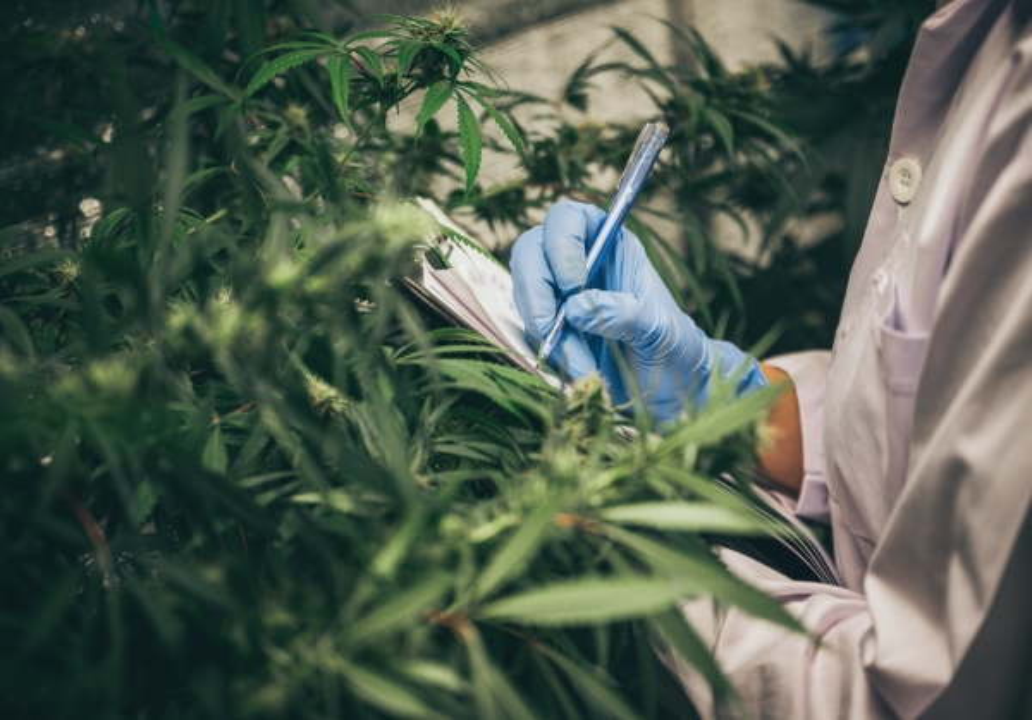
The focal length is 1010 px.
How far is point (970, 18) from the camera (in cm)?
44.1
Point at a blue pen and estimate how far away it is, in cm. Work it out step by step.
Position in the image: (614, 217)
Edge pixels: (539, 366), (661, 122)
Size in pixels = √((661 - 539)² + (366 - 122)²) = 273 px
Real size ≈ 13.8 cm
Depth = focal length × real size / size in pixels = 1010 × 13.8 / 273 = 51.1 cm
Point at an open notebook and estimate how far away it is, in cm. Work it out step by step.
Position in the image: (497, 322)
Edge pixels: (422, 205), (838, 583)
Size in pixels = √((838 - 422)² + (583 - 205)²) = 562 px
Real size ≈ 26.4 cm
Depth = focal length × real size / size in pixels = 1010 × 26.4 / 562 = 47.4 cm
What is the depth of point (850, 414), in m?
0.466
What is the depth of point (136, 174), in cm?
32.1
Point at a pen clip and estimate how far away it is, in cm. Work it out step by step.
Position in the image: (638, 148)
Edge pixels: (616, 188), (654, 122)
Size in pixels = √((654 - 616)² + (188 - 122)²) = 76 px
Real size ≈ 3.8 cm
Depth = focal length × real size / size in pixels = 1010 × 3.8 / 76 = 50.5 cm
